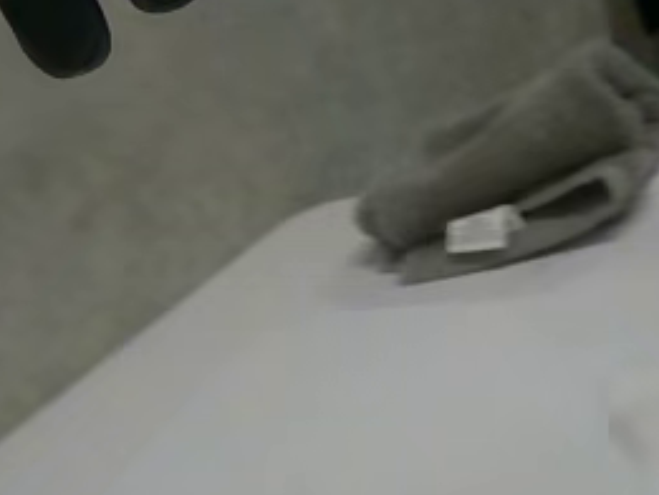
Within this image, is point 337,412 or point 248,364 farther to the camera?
point 248,364

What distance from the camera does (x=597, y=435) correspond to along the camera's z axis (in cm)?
41.3

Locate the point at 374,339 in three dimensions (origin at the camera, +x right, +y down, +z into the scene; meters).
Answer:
(0.029, 0.057, 0.613)

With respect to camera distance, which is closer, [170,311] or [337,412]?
[337,412]

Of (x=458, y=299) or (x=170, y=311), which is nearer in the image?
(x=458, y=299)

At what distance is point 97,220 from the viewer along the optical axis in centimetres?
84.7

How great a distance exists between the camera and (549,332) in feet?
1.703

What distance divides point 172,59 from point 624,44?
1.063 metres

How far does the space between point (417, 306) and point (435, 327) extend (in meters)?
0.043

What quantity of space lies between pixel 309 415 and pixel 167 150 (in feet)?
1.388

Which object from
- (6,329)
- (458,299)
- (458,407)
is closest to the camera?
(458,407)

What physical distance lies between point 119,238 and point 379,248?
8.97 inches

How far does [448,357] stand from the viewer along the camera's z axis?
0.546 metres

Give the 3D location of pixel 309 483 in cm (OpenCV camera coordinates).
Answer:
(-0.9, 11.5, 48.1)

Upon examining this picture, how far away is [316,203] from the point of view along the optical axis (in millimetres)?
1052

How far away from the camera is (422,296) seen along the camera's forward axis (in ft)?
2.108

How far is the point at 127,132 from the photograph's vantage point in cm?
88.2

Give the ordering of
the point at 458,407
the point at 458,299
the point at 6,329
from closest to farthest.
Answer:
1. the point at 458,407
2. the point at 458,299
3. the point at 6,329

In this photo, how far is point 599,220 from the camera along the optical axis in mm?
588

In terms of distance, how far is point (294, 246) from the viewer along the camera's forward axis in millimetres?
907

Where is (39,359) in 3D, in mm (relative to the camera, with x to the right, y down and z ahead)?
(-220, 87, 788)

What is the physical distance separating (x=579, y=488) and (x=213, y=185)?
0.620 metres

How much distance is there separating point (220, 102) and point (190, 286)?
0.184 m
